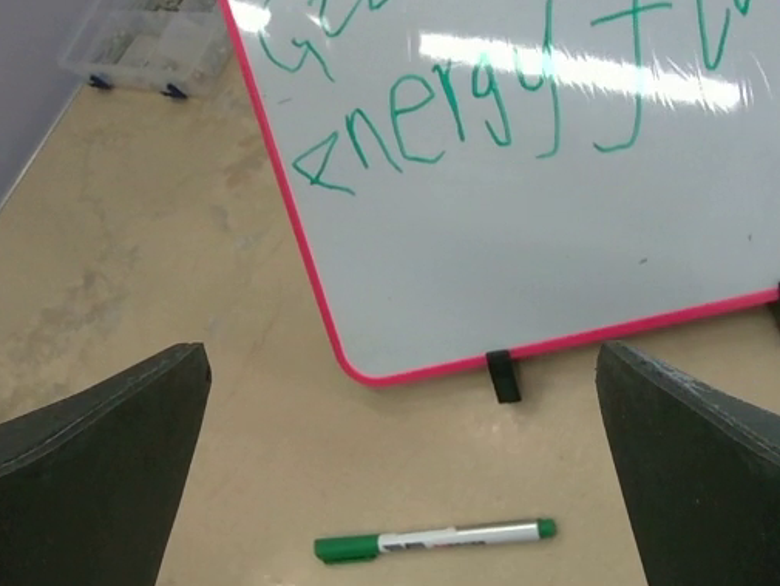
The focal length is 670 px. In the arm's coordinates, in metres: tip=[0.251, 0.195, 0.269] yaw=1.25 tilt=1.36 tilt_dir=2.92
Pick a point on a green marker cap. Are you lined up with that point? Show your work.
Green marker cap: at (337, 551)
Spot straight below the gripper: (601, 514)
Gap right in the picture ~ -0.151 m
Gap up in the picture ~ -0.012 m
Picture right, in the arm's axes = (cos(yaw), sin(yaw)) = (cos(1.25), sin(1.25)) = (0.315, 0.949)
Picture up, in the arm's axes = (-sin(yaw), cos(yaw)) = (-0.949, 0.315)
Move = gap right * picture right + gap up * picture up = -0.151 * (0.315, 0.949) + (-0.012) * (-0.949, 0.315) = (-0.036, -0.147) m
Goal = tip + move = (0.251, 0.195) + (-0.036, -0.147) = (0.215, 0.048) m
Length of the move = sqrt((-0.036)**2 + (-0.147)**2) = 0.151 m
Lined up (within 0.02 m)? 0.151 >= 0.02, so no
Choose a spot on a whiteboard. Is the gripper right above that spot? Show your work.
Whiteboard: at (623, 81)
Spot straight below the gripper: (601, 514)
Gap right in the picture ~ 0.056 m
Gap up in the picture ~ 0.185 m
Picture right, in the arm's axes = (cos(yaw), sin(yaw)) = (cos(1.25), sin(1.25)) = (0.315, 0.949)
Picture up, in the arm's axes = (-sin(yaw), cos(yaw)) = (-0.949, 0.315)
Move = gap right * picture right + gap up * picture up = 0.056 * (0.315, 0.949) + 0.185 * (-0.949, 0.315) = (-0.158, 0.111) m
Goal = tip + move = (0.251, 0.195) + (-0.158, 0.111) = (0.093, 0.306) m
Length of the move = sqrt((-0.158)**2 + 0.111**2) = 0.193 m
Lined up (within 0.02 m)? 0.193 >= 0.02, so no
